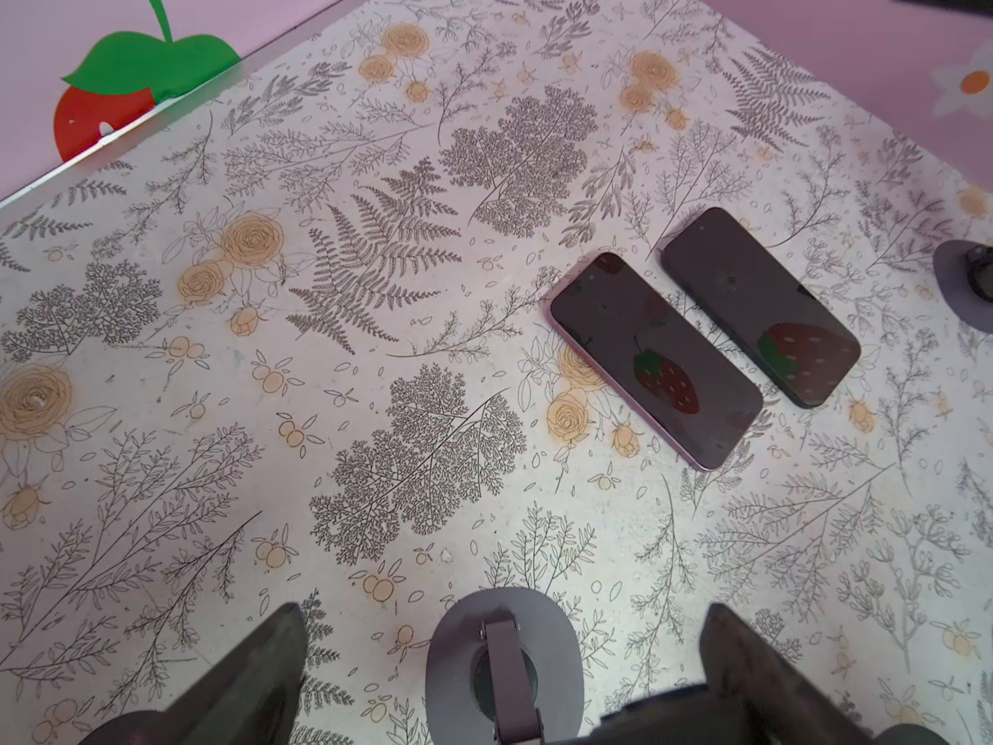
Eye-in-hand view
- Are your fingers closer to the round-based stand seen at column 445, row 719 or the phone seen at column 769, row 314?
= round-based stand
